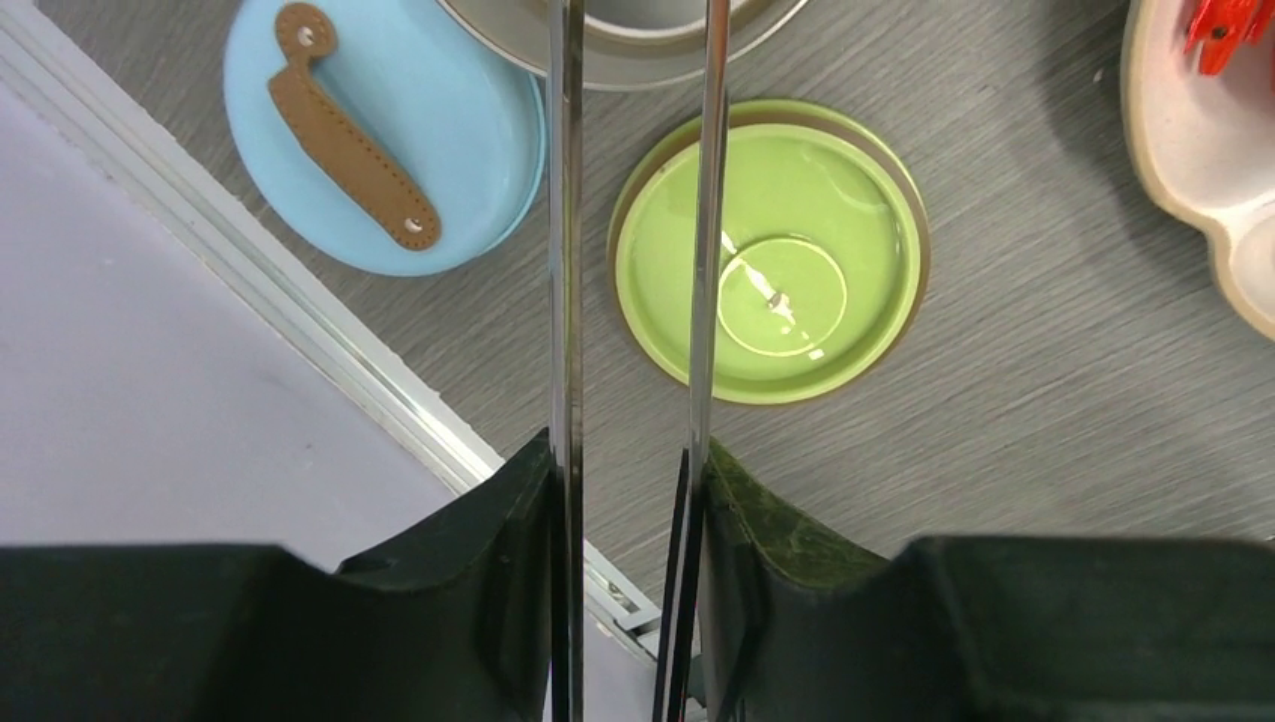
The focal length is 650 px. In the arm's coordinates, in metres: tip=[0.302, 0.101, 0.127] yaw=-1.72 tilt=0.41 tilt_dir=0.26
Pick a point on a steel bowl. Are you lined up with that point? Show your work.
Steel bowl: pixel (644, 33)
Spot straight below the gripper: (677, 281)
Error right in the picture ≈ -0.012 m
Error up in the picture ≈ 0.081 m
Picture right, in the arm's axes = (cos(yaw), sin(yaw)) = (cos(-1.72), sin(-1.72)) = (-0.149, -0.989)
Picture up, in the arm's axes = (-sin(yaw), cos(yaw)) = (0.989, -0.149)
Move = error right · picture right + error up · picture up = -0.012 · (-0.149, -0.989) + 0.081 · (0.989, -0.149) = (0.082, 0.000) m
Target = tip + move = (0.302, 0.101) + (0.082, 0.000) = (0.384, 0.101) m
Distance to move = √(0.082² + 0.000²) = 0.082 m
Lined up (within 0.02 m)? 0.082 ≥ 0.02, so no
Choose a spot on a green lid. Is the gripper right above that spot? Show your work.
Green lid: pixel (821, 279)
Spot straight below the gripper: (677, 281)
Error right in the picture ≈ 0.051 m
Error up in the picture ≈ 0.004 m
Picture right, in the arm's axes = (cos(yaw), sin(yaw)) = (cos(-1.72), sin(-1.72)) = (-0.149, -0.989)
Picture up, in the arm's axes = (-sin(yaw), cos(yaw)) = (0.989, -0.149)
Move = error right · picture right + error up · picture up = 0.051 · (-0.149, -0.989) + 0.004 · (0.989, -0.149) = (-0.004, -0.051) m
Target = tip + move = (0.302, 0.101) + (-0.004, -0.051) = (0.298, 0.050) m
Distance to move = √((-0.004)² + (-0.051)²) = 0.051 m
Lined up (within 0.02 m)? 0.051 ≥ 0.02, so no
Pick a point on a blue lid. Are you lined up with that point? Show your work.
Blue lid: pixel (432, 94)
Spot straight below the gripper: (677, 281)
Error right in the picture ≈ -0.078 m
Error up in the picture ≈ 0.064 m
Picture right, in the arm's axes = (cos(yaw), sin(yaw)) = (cos(-1.72), sin(-1.72)) = (-0.149, -0.989)
Picture up, in the arm's axes = (-sin(yaw), cos(yaw)) = (0.989, -0.149)
Move = error right · picture right + error up · picture up = -0.078 · (-0.149, -0.989) + 0.064 · (0.989, -0.149) = (0.075, 0.068) m
Target = tip + move = (0.302, 0.101) + (0.075, 0.068) = (0.377, 0.169) m
Distance to move = √(0.075² + 0.068²) = 0.101 m
Lined up (within 0.02 m)? 0.101 ≥ 0.02, so no
